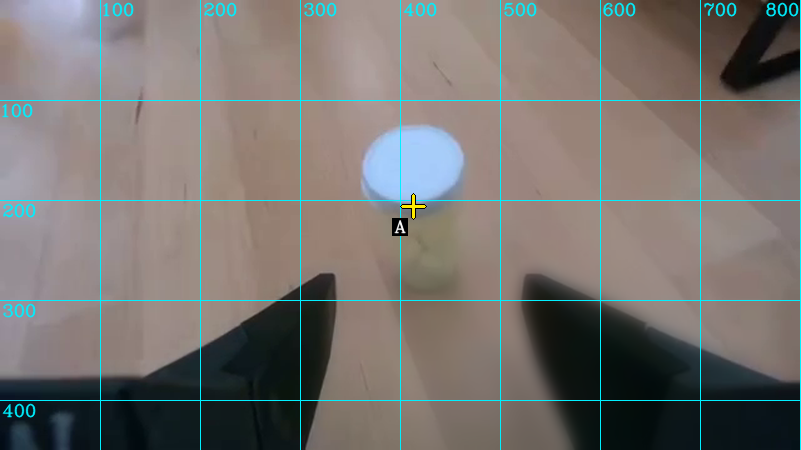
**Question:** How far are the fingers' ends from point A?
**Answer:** I'd put it at 2.4 cm.

